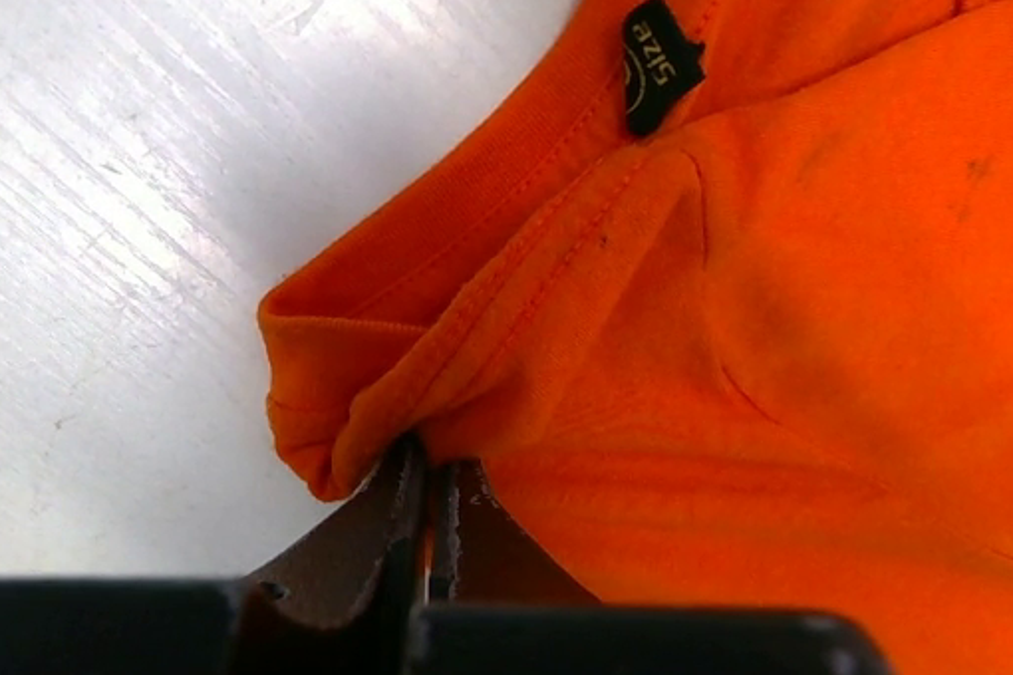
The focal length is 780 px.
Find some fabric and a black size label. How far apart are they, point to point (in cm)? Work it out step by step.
Fabric: at (773, 352), depth: about 16.0 cm
Black size label: at (662, 60), depth: about 13.8 cm
Offset across the image: about 5.9 cm
Depth offset = 16.0 - 13.8 = 2.2 cm
Straight-line distance = sqrt(offset across the image^2 + depth offset^2) = sqrt(5.9^2 + 2.2^2) = 6.3 cm
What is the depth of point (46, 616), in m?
0.033
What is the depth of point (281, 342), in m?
0.140
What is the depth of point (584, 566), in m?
0.170
